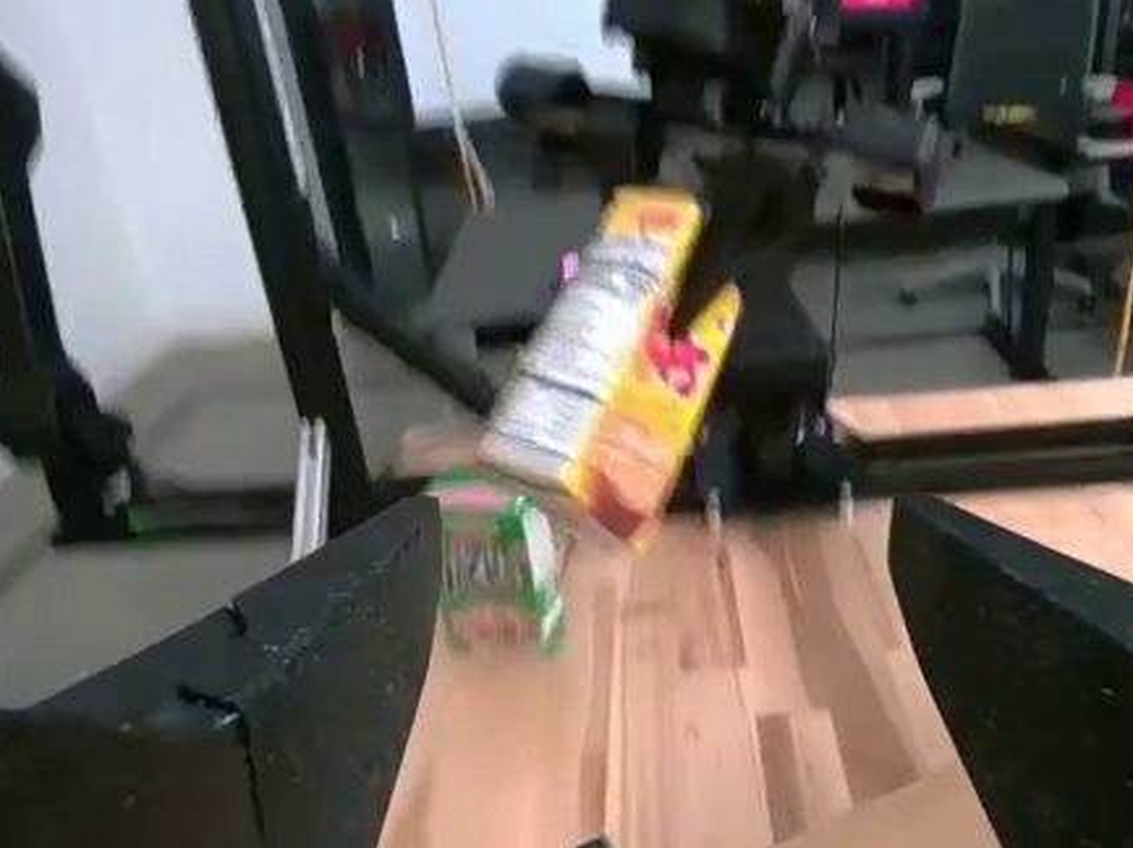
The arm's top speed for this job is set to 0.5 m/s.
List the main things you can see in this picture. Two packages, black gripper jaws, a wooden tabletop, desks, an office chair
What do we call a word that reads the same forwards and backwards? A word that reads the same both ways is called a palindrome.
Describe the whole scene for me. Two black gripper jaws reach over a wooden tabletop in what looks like a workshop or office. A yellow box is held up at a tilt by something dark, and a green-edged package sits behind the left jaw. Dark frames, grey desks and a chair fill the blurry background.
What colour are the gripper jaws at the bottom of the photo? The gripper jaws are black.
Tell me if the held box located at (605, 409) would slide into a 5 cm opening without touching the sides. No
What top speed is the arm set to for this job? 0.5 m/s
